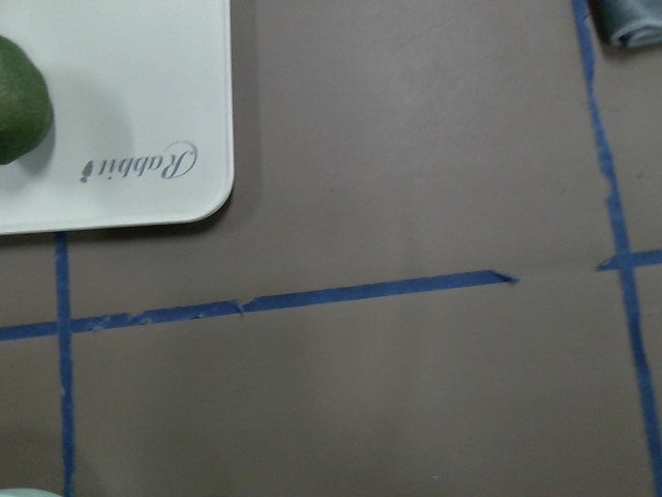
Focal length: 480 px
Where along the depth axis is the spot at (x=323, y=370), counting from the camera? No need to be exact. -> 33 cm
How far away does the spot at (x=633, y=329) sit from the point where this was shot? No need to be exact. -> 32 cm
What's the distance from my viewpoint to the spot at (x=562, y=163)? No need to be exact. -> 34 cm
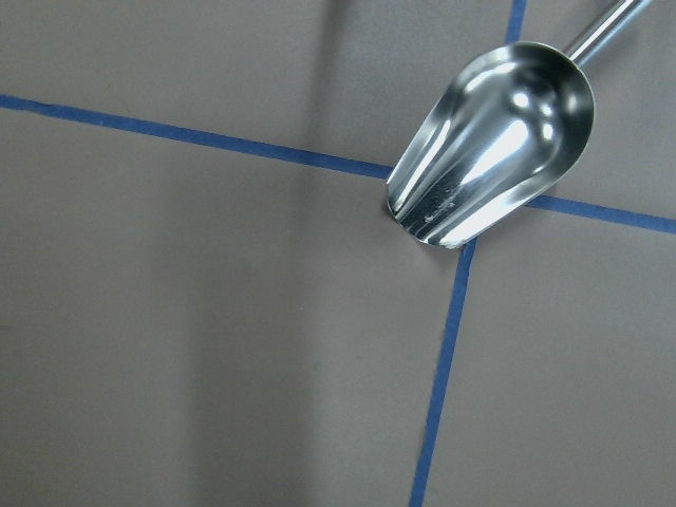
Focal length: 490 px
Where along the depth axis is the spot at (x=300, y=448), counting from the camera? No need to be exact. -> 37 cm
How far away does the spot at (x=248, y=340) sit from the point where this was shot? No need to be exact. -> 37 cm
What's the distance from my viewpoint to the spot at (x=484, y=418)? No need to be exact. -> 36 cm
